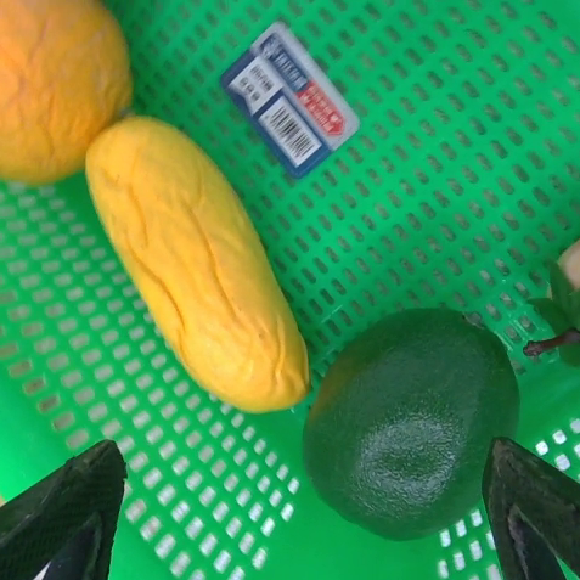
Question: Looking at a transparency of this image from the side where it reads correctly, is the dark green fruit seen at (415, 400) to the left or right?
[a] right
[b] left
Answer: a

Question: Which of the dark green fruit seen at (415, 400) or the blue-and-white sticker seen at (277, 84) would a wiper moving downward from the image's top border reach sooner?
[a] the dark green fruit
[b] the blue-and-white sticker
Answer: b

Question: From the camera's view, is the claim 'the dark green fruit seen at (415, 400) is not left of the orange fruit seen at (17, 79)' mistaken?
[a] no
[b] yes
Answer: a

Question: Is the orange fruit seen at (17, 79) closer to the image's left edge than to its right edge?
[a] no
[b] yes
Answer: b

Question: Calling sorted(objects, key=lambda o: o.y) on pixel coordinates with y pointing down, which is last, the dark green fruit seen at (415, 400) or the orange fruit seen at (17, 79)?
[a] the dark green fruit
[b] the orange fruit
Answer: a

